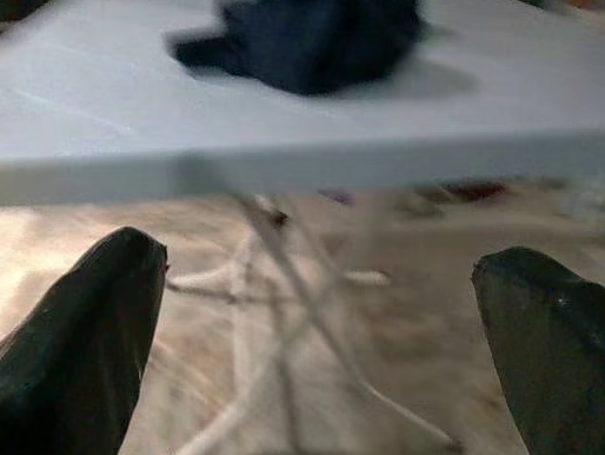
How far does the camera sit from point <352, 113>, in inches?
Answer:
14.7
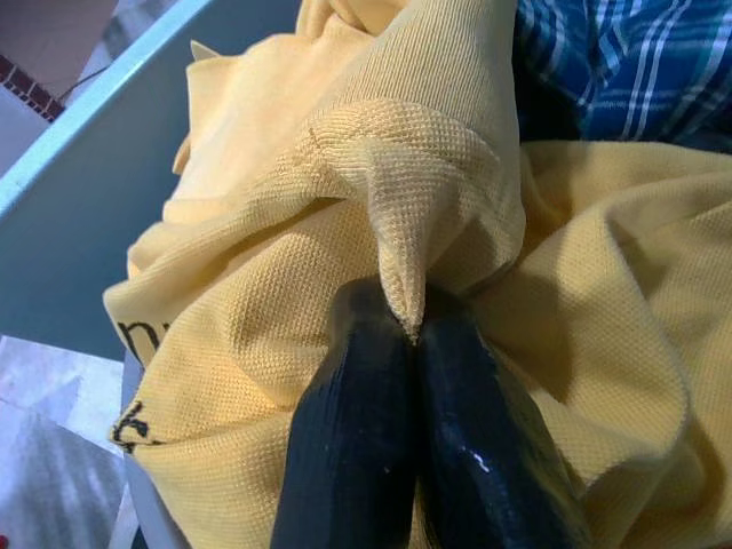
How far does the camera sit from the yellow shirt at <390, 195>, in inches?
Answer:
3.1
